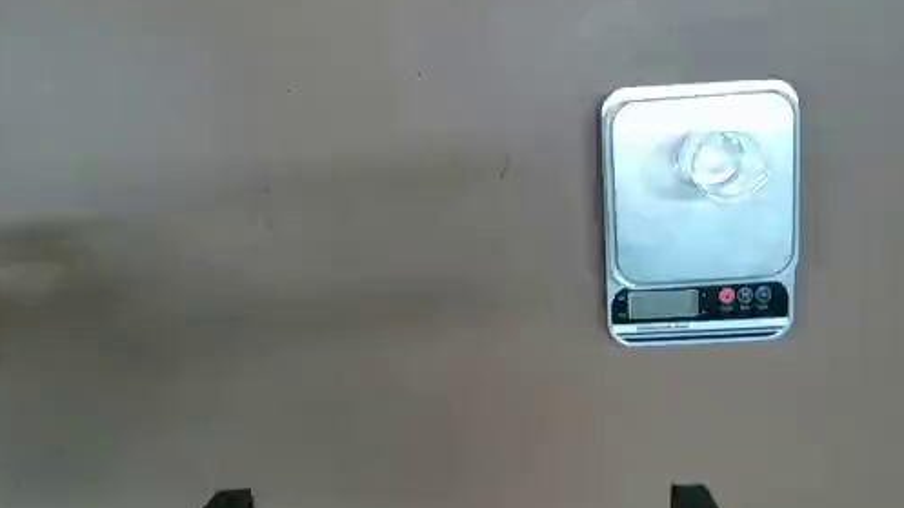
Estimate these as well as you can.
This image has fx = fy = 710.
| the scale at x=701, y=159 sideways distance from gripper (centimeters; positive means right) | 14.9 |
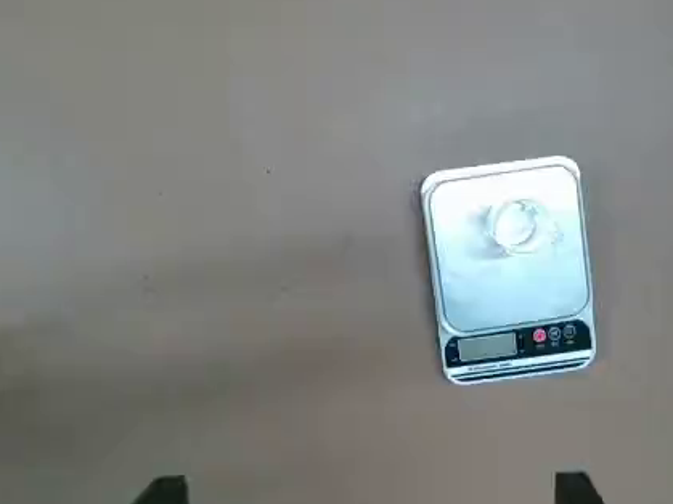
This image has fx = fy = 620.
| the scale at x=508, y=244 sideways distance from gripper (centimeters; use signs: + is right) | 9.4 |
